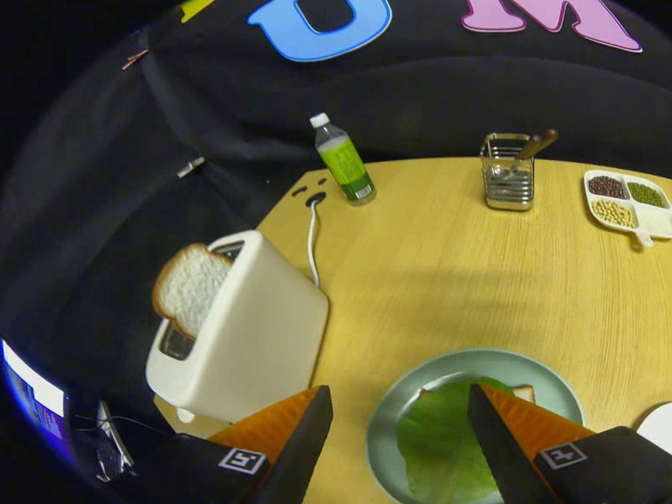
[request] How far is the green-labelled bottle near (342, 161) from me, looking through this camera in cm?
[reply] 50.2
[request] Estimate how far from the lens the point at (282, 345) is. (Unit: cm)
[reply] 29.9
[request] What's the distance to the metal utensil holder near (508, 174) from the camera position in cm?
[reply] 34.4
[request] Depth reading at the cream toaster near (249, 333) in cm?
[reply] 26.1
